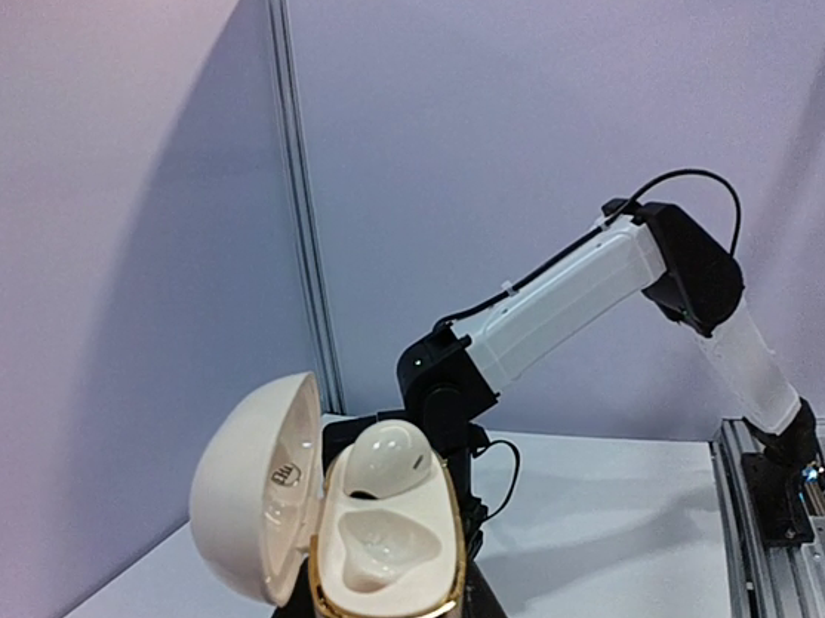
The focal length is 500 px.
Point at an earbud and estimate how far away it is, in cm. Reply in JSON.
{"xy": [388, 458], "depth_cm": 8.1}
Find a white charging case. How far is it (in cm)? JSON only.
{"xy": [385, 557], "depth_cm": 6.9}
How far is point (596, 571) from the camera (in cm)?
47.1
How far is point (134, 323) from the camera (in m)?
0.594
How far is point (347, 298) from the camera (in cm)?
94.3
